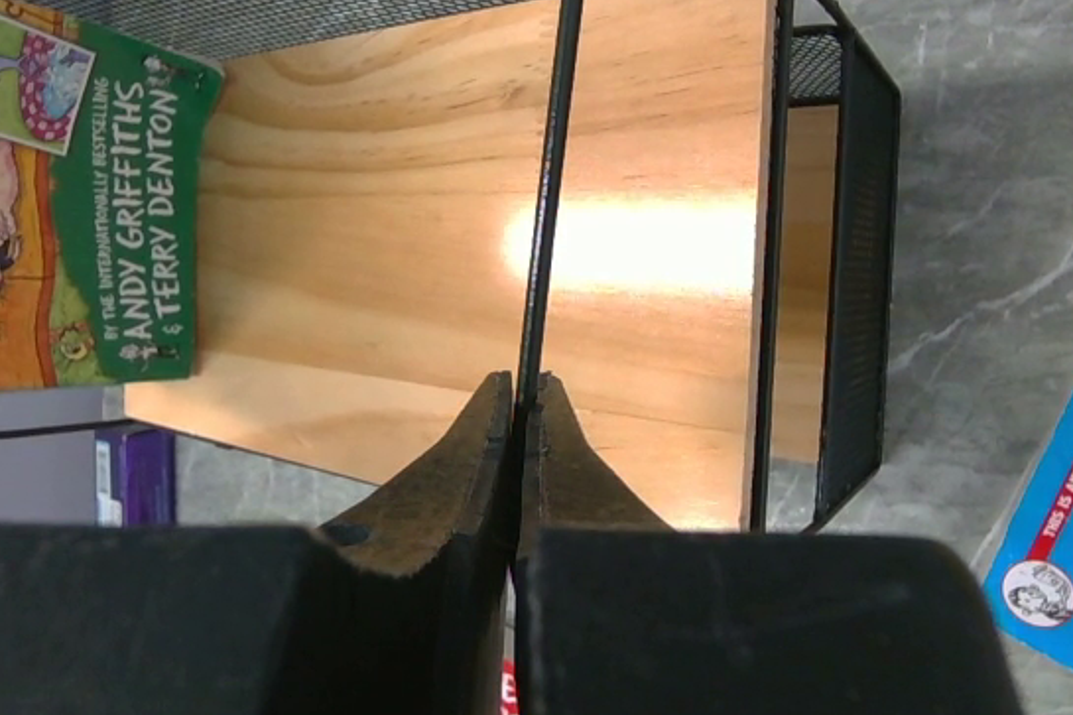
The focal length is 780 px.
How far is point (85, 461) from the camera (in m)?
0.697
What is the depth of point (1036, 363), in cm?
29.6
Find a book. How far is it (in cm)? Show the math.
Location: (52, 125)
Opposite edges: (63, 14), (63, 385)
Size in the image = 385 - 14 = 371 px
Real size ≈ 12.4 cm
Depth = focal length * real size / size in the image = 780 * 12.4 / 371 = 26.1 cm
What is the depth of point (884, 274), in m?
0.310
